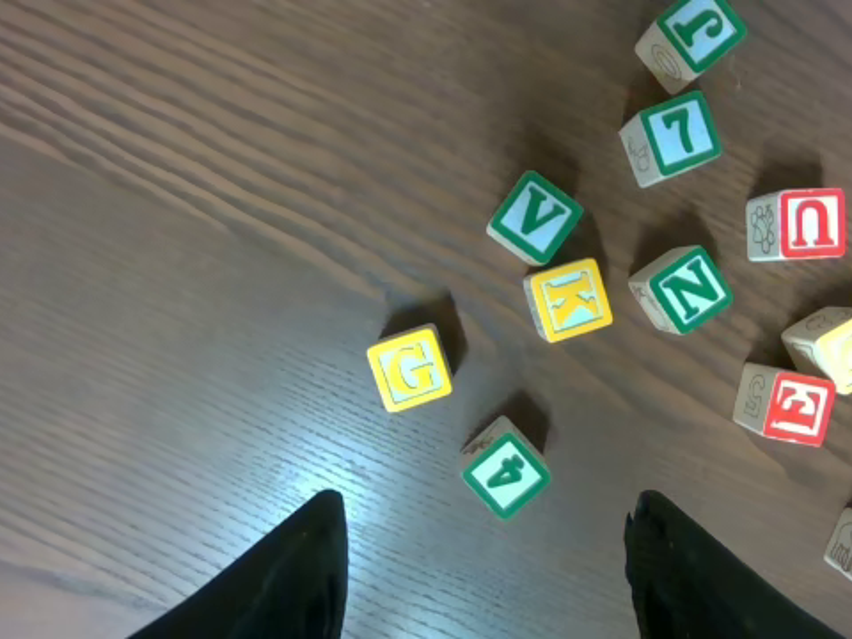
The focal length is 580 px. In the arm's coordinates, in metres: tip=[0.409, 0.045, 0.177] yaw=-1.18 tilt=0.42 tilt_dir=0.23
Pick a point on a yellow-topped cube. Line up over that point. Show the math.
Yellow-topped cube: at (405, 355)
Where the gripper would land: (455, 383)
Error right in the picture ≈ -0.021 m
Error up in the picture ≈ 0.012 m
Picture right, in the arm's axes = (cos(yaw), sin(yaw)) = (cos(-1.18), sin(-1.18)) = (0.381, -0.925)
Picture up, in the arm's axes = (-sin(yaw), cos(yaw)) = (0.925, 0.381)
Move = error right × picture right + error up × picture up = -0.021 × (0.381, -0.925) + 0.012 × (0.925, 0.381) = (0.003, 0.024) m
Goal = tip + move = (0.409, 0.045) + (0.003, 0.024) = (0.412, 0.069) m
Length of the move = √(0.003² + 0.024²) = 0.024 m
Already lined up (within 0.02 m)? 0.024 ≥ 0.02, so no
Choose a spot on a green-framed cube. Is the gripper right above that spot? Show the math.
Green-framed cube: at (536, 219)
Where the gripper would land: (455, 383)
Error right in the picture ≈ 0.033 m
Error up in the picture ≈ 0.071 m
Picture right, in the arm's axes = (cos(yaw), sin(yaw)) = (cos(-1.18), sin(-1.18)) = (0.381, -0.925)
Picture up, in the arm's axes = (-sin(yaw), cos(yaw)) = (0.925, 0.381)
Move = error right × picture right + error up × picture up = 0.033 × (0.381, -0.925) + 0.071 × (0.925, 0.381) = (0.078, -0.003) m
Goal = tip + move = (0.409, 0.045) + (0.078, -0.003) = (0.487, 0.042) m
Length of the move = √(0.078² + (-0.003)²) = 0.078 m
Lined up (within 0.02 m)? 0.078 ≥ 0.02, so no
